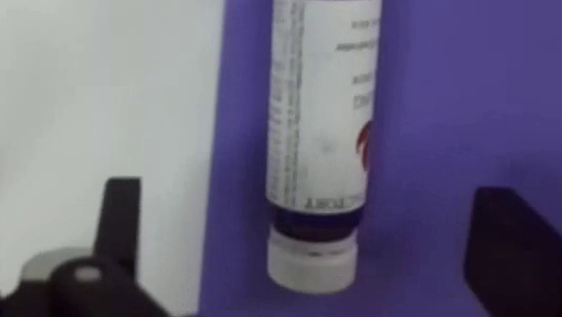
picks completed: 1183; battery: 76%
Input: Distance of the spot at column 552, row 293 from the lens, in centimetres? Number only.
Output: 14.0
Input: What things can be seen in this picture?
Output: A small bottle with a white cap, a purple surface, a white surface and two dark gripper fingers.
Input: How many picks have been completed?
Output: 1183 picks
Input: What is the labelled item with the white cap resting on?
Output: It is resting on a purple surface.
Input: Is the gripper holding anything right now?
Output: No, nothing.
